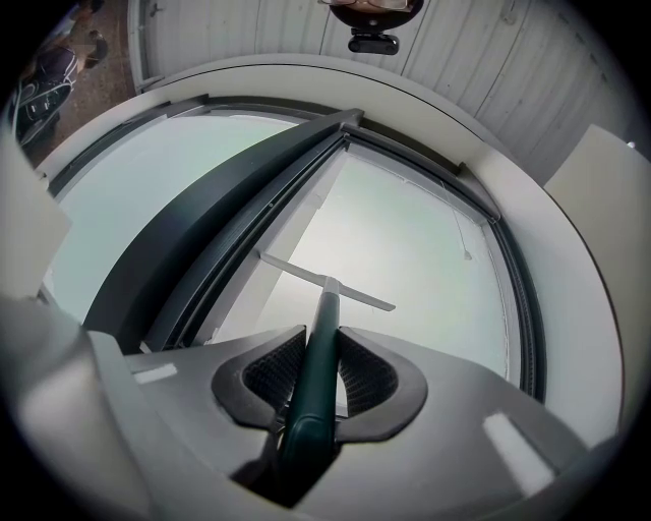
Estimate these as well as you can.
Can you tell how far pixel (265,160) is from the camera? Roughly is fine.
Around 23 centimeters.
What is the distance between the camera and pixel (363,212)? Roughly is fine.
Pixel (363,212) sits about 38 centimeters away.
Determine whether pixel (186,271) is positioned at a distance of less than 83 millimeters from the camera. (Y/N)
N.
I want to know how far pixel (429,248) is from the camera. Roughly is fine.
The depth is 37 centimeters.
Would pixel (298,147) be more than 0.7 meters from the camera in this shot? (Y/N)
N.
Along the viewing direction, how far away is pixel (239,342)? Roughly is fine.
That's 6 centimeters.
